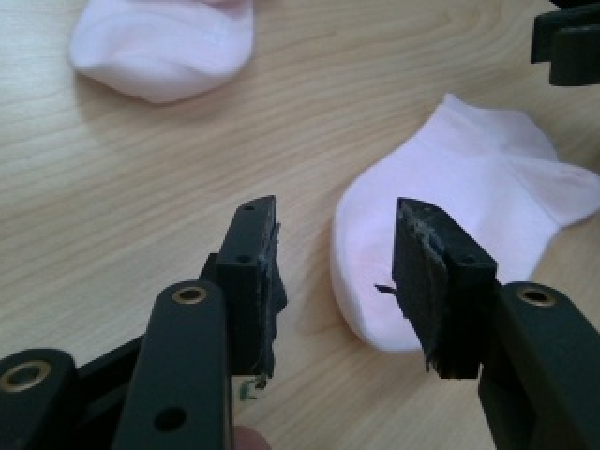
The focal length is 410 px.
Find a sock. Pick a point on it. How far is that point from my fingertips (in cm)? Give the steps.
Where the fingertips would meet: at (333, 248), depth: about 11.2 cm
Sock: at (139, 47), depth: about 17.5 cm
Ahead = object depth - fingertip depth = 17.5 - 11.2 = 6.3 cm
Right of the fingertips: about -7.8 cm
Down from the fingertips: about -8.3 cm
Straight-line distance = sqrt(ahead^2 + right^2 + down^2) = sqrt(6.3^2 + (-7.8)^2 + (-8.3)^2) = 13.0 cm
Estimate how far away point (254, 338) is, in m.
0.077
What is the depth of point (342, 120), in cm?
19.8
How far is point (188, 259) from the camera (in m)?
0.128
